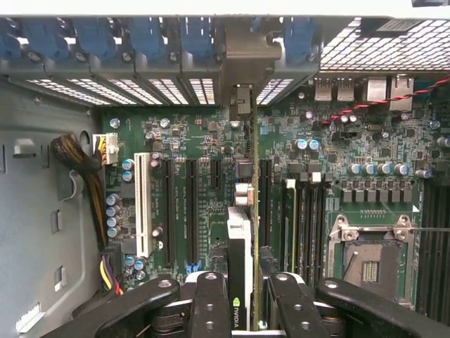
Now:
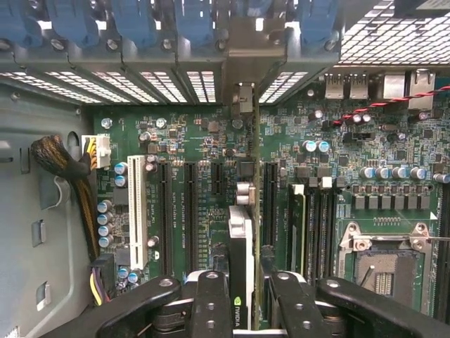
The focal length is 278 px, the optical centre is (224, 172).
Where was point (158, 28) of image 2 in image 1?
[165, 43]
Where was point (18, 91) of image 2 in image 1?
[40, 95]
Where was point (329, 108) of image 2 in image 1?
[319, 109]
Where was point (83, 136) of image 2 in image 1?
[94, 135]
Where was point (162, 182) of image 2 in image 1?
[165, 177]
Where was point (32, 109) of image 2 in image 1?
[51, 111]
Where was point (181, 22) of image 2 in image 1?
[185, 38]
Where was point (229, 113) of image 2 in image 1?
[227, 114]
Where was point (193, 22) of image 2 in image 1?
[195, 39]
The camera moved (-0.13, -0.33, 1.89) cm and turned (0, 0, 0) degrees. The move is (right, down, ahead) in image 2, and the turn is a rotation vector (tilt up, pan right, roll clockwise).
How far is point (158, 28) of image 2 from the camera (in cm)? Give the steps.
In image 1: (165, 43)
Lens distortion: small
Corrected for the turn = (165, 43) rotated by (0, 0, 0) degrees = (165, 43)
Disparity in y = 43 - 28 = 15 px
Pixels from centre = 43 - 172 = -129 px
Depth = (focal length * move down - pixels from centre * move ahead) / disparity = (278 * (-0.33) - (-129) * 1.89) / 15 = (-91.74 - (-243.81)) / 15 = 152.07 / 15 = 10.1 cm
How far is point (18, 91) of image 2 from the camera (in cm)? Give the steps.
In image 1: (40, 95)
Lens distortion: small
Corrected for the turn = (40, 95) rotated by (0, 0, 0) degrees = (40, 95)
Disparity in x = 40 - 18 = 22 px
Pixels from centre = 40 - 224 = -184 px
Depth = (focal length * move right - pixels from centre * move ahead) / disparity = (278 * (-0.13) - (-184) * 1.89) / 22 = (-36.14 - (-347.76)) / 22 = 311.62 / 22 = 14.2 cm
